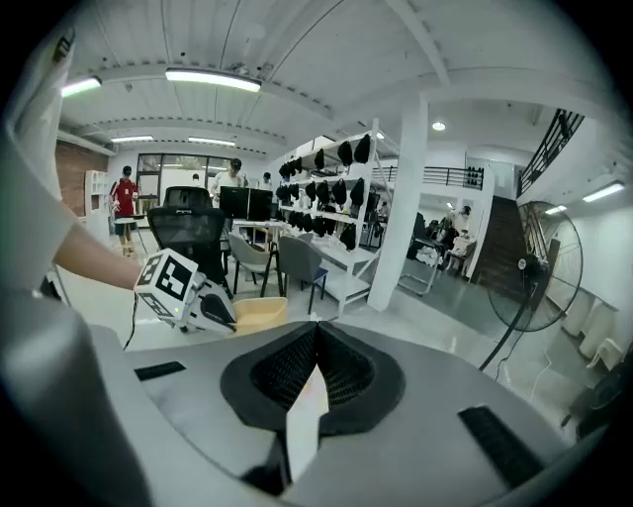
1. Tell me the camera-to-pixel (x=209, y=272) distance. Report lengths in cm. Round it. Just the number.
105
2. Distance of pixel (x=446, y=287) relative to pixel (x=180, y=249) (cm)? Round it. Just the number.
330
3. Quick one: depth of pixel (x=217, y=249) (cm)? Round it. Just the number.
109
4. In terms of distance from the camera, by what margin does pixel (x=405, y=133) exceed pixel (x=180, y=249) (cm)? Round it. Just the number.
44
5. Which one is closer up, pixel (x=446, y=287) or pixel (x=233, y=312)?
pixel (x=233, y=312)
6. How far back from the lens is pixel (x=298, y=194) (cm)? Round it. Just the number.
228
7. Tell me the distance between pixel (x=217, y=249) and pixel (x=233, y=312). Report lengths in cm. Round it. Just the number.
105
